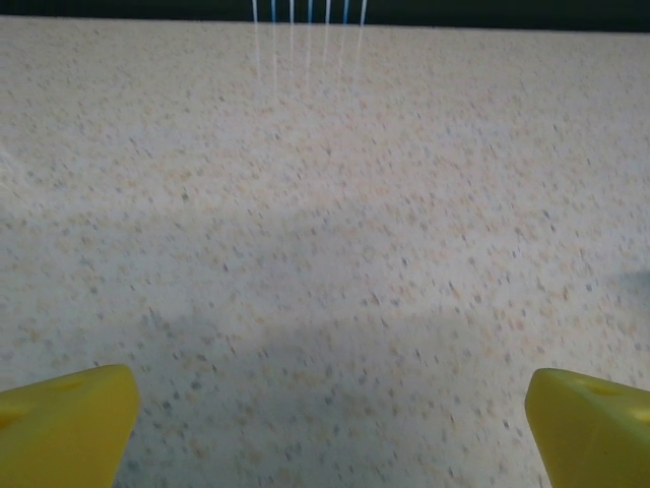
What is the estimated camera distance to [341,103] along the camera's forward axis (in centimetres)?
29.9

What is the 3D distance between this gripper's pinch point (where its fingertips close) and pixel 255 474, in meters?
0.070

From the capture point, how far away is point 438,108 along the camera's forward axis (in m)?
0.303

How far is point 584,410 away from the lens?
74 millimetres

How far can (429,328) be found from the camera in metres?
0.180

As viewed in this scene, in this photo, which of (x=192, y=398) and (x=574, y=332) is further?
(x=574, y=332)

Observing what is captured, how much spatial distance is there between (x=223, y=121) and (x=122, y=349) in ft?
0.559

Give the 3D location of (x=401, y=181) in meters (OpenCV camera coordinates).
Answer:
(0.047, -0.038, 0.245)

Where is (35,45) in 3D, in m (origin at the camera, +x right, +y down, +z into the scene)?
(-0.244, -0.167, 0.330)

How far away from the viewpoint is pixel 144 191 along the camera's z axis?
226 millimetres

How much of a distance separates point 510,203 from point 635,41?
13.38 inches

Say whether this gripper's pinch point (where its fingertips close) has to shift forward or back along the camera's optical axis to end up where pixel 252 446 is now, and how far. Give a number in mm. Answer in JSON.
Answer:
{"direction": "forward", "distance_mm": 51}

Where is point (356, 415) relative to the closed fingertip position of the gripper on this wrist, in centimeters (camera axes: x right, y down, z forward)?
(1.1, 3.3, 6.1)

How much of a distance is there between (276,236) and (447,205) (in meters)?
0.102

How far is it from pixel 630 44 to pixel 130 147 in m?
0.495

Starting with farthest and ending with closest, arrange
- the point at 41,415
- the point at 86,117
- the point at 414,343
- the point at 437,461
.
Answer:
the point at 86,117 > the point at 414,343 > the point at 437,461 > the point at 41,415

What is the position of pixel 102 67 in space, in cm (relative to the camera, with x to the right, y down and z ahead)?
(-17.8, -14.0, 31.3)

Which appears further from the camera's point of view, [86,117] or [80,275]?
[86,117]

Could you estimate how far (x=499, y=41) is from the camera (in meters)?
0.395

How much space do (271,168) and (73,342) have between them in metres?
0.139

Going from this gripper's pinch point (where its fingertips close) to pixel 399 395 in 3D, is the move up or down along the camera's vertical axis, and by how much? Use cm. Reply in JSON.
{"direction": "down", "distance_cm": 2.7}

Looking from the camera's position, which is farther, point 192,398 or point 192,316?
point 192,316

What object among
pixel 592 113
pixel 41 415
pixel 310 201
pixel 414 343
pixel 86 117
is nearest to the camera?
pixel 41 415

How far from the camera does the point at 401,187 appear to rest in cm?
24.1

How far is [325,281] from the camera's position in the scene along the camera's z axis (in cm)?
19.4

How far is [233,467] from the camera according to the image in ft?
0.457

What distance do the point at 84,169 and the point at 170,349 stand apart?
13.7 centimetres
